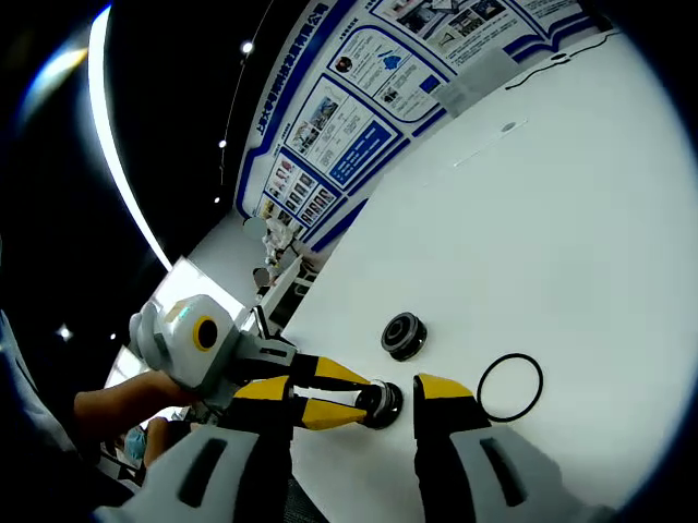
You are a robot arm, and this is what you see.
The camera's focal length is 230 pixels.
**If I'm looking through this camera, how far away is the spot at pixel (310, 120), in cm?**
218.5 centimeters.

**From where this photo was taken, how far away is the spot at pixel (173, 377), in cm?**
12.6 centimeters.

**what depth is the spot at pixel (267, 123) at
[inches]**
93.7 inches.

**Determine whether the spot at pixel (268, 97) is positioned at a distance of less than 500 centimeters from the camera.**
Yes.

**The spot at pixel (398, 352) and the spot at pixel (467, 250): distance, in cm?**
13.0 centimeters.

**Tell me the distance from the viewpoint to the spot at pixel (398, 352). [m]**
0.192 meters.

